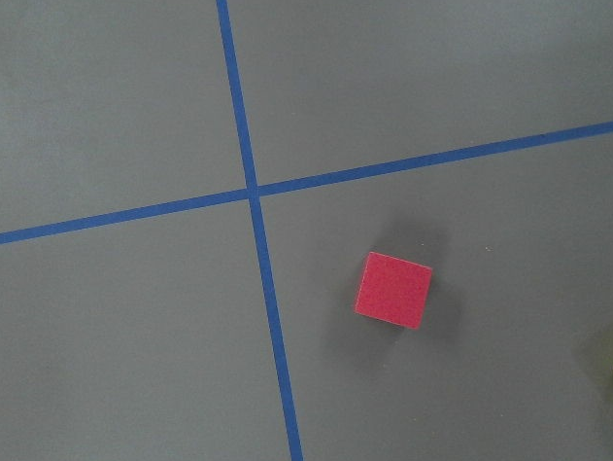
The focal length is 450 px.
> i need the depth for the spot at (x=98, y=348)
0.408 meters
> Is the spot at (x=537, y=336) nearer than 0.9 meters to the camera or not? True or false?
true
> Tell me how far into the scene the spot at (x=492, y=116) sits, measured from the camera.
0.414 meters
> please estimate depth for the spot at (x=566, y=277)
0.397 meters
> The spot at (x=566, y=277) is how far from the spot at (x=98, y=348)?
0.423 meters
